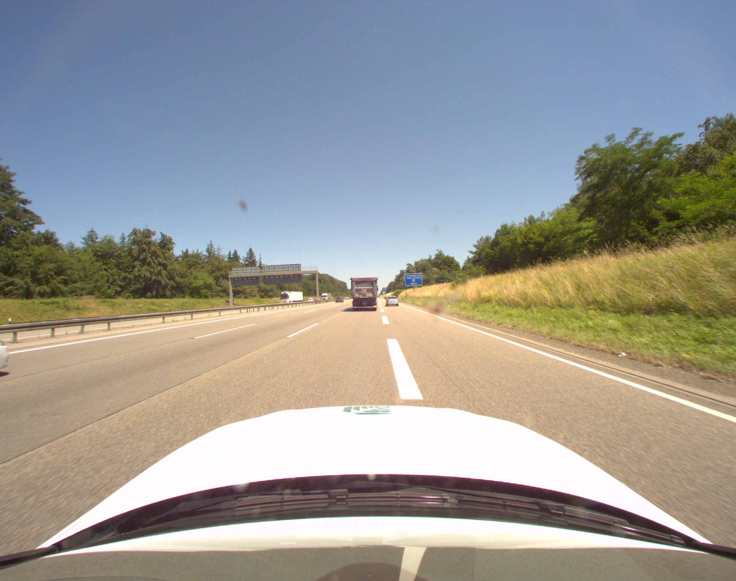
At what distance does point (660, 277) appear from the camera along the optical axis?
878cm

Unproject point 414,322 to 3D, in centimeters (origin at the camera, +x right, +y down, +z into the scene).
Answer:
(259, 177, 1676)

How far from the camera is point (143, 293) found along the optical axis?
65.5 m

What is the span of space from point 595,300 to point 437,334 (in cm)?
560

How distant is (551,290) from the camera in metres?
14.1

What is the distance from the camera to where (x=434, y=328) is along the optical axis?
44.2 ft

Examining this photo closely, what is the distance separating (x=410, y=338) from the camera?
10.6 metres

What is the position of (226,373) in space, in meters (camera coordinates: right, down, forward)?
(-2.87, 1.66, 6.01)

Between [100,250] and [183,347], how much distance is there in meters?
70.2

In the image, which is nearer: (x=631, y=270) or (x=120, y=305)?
(x=631, y=270)

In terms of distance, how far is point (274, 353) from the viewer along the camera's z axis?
26.6 ft

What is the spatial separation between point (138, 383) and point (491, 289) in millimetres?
19618

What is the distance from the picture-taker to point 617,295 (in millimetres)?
9855

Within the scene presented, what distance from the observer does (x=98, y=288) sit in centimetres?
5591

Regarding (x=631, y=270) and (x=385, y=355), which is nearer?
(x=385, y=355)

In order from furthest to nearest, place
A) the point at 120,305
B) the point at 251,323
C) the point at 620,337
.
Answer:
the point at 120,305, the point at 251,323, the point at 620,337

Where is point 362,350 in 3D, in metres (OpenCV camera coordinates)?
(-0.15, 1.66, 8.36)

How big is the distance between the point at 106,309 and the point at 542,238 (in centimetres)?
5977

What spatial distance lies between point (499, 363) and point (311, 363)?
4139 mm

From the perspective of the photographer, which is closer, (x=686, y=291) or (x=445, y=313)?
(x=686, y=291)

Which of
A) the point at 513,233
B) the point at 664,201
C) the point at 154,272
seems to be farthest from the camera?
the point at 154,272

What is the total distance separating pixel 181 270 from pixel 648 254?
79983 mm

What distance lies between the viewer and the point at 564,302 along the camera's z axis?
12.3m
